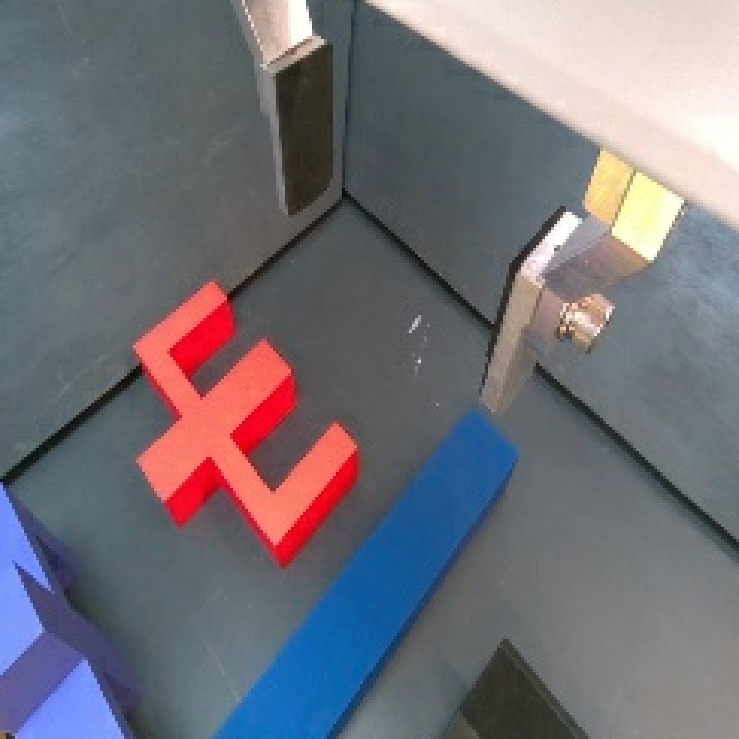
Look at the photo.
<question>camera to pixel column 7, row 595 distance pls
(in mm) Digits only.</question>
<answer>182</answer>
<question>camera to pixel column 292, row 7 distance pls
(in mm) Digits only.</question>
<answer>128</answer>
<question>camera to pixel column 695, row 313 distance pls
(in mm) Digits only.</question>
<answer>298</answer>
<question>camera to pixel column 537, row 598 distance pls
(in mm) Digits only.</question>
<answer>281</answer>
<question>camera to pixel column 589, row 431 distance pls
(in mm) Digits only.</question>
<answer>333</answer>
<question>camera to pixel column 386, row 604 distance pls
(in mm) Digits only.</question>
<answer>244</answer>
